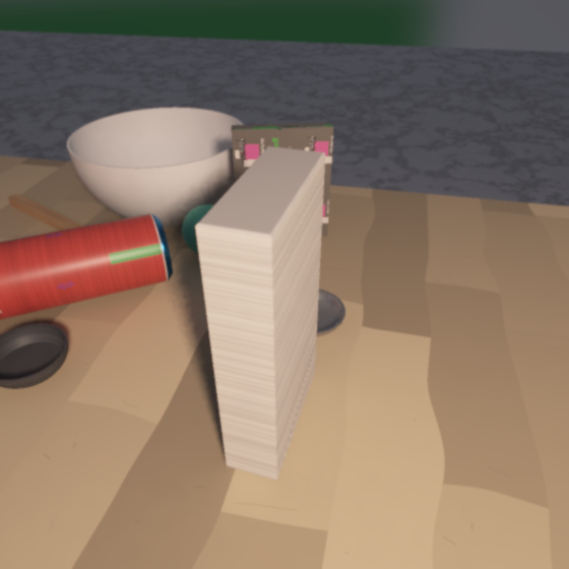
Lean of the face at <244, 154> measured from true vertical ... 0°
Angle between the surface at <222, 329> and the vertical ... 0°
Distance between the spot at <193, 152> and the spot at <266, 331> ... 385 mm
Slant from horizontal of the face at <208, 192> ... 69°
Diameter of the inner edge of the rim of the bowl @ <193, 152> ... 156 mm
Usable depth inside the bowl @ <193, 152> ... 70 mm
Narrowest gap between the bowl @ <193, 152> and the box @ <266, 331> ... 166 mm
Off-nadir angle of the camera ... 53°
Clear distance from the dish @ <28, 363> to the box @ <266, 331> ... 121 mm
